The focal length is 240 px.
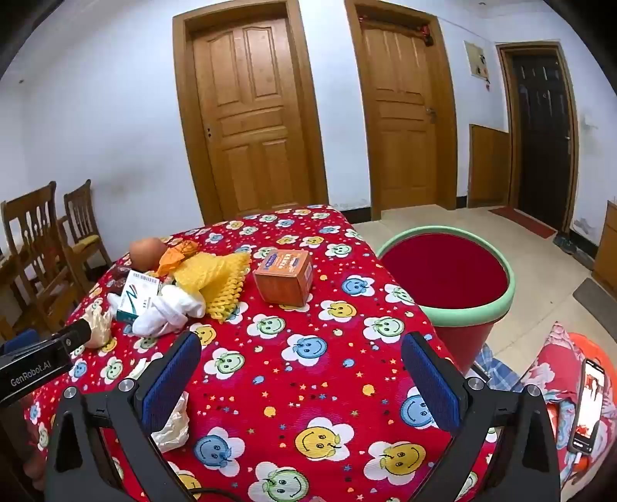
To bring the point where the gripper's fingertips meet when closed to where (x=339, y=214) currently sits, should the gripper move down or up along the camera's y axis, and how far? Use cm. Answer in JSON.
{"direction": "up", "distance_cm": 14.0}

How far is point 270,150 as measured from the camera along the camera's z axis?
174.7 centimetres

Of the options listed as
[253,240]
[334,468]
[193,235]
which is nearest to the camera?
[334,468]

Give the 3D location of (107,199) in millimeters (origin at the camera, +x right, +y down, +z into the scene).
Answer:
(-1607, -531, 1418)

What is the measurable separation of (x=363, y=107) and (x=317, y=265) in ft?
5.621

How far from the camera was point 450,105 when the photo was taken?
1.487 metres

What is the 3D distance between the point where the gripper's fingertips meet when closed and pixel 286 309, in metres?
0.127

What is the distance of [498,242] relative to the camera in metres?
1.368

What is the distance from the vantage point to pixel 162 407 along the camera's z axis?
6.3 centimetres

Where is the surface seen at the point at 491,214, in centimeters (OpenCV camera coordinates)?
(192.4, -51.4, 183.4)

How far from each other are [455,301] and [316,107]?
1.578 metres

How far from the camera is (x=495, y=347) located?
0.682 metres

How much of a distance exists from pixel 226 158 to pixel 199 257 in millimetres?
1756

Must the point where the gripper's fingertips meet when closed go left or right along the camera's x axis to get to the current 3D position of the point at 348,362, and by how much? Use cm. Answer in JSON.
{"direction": "right", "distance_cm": 3.6}

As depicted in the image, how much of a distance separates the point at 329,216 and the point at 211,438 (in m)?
0.420

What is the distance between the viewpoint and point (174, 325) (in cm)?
22.5

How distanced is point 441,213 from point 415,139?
73.9cm

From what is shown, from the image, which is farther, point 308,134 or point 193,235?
point 308,134

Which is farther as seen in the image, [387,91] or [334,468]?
[387,91]

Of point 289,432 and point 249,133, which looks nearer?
point 289,432

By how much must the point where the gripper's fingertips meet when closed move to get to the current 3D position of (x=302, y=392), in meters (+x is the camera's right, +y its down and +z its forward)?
(-0.002, 0.060, 0.032)

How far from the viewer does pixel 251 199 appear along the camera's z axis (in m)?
1.923

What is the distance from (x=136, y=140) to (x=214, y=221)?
0.954 meters

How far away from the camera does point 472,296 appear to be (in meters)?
0.382

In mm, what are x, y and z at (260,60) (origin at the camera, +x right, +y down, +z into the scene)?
(-342, -1610, 1353)

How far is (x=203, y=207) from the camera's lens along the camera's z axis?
1667mm

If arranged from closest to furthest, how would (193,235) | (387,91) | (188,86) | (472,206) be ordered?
1. (193,235)
2. (188,86)
3. (387,91)
4. (472,206)
